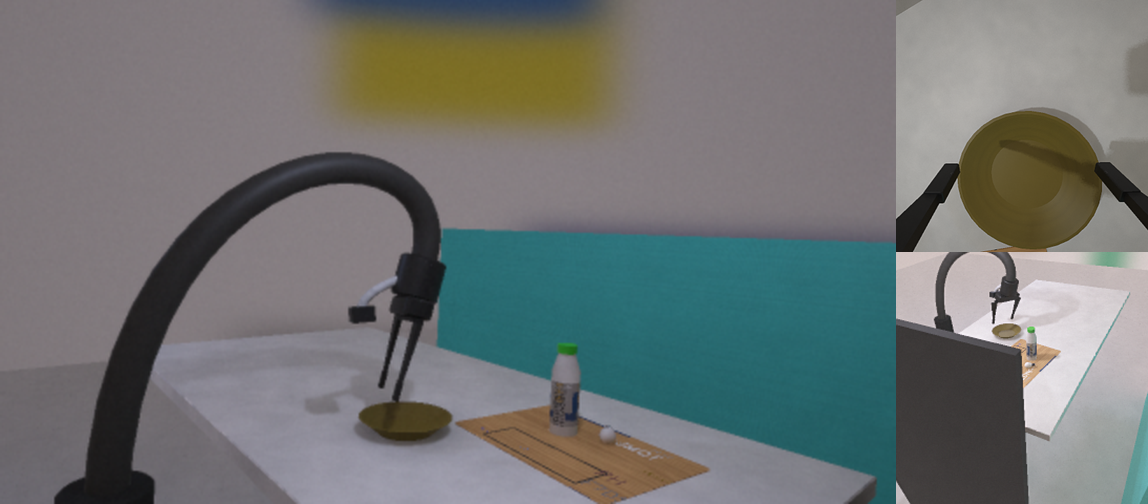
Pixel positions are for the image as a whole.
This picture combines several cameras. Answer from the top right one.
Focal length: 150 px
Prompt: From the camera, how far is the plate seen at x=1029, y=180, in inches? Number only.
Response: 6.5

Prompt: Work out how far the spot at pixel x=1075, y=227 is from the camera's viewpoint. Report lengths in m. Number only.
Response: 0.149

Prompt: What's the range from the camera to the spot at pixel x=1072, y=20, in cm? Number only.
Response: 15.1

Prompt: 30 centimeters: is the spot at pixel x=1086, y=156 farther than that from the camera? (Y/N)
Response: N.

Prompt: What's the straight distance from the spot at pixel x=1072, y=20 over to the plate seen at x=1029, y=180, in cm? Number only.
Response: 17.3

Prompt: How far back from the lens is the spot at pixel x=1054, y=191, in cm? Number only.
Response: 16.5

